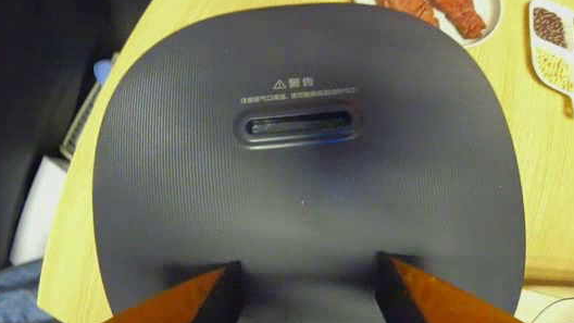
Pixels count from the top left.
**Question:** How far is pixel x=258, y=320 located from pixel x=456, y=145? [cm] Return JSON.
**Answer:** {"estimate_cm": 12.7}

**Question:** How far is pixel x=548, y=210 located from pixel x=464, y=243? [cm] Return JSON.
**Answer:** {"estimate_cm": 27.1}

**Question:** How far is pixel x=241, y=30 located from pixel x=547, y=147? [cm] Return JSON.
**Answer:** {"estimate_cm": 36.7}

**Question:** Which is further off, pixel x=548, y=210 or pixel x=241, y=30? Return JSON.
**Answer:** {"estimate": "pixel x=548, y=210"}

**Question:** How far into the scene is pixel x=296, y=289, counting from the camera? [cm] Return JSON.
**Answer:** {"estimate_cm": 14.3}

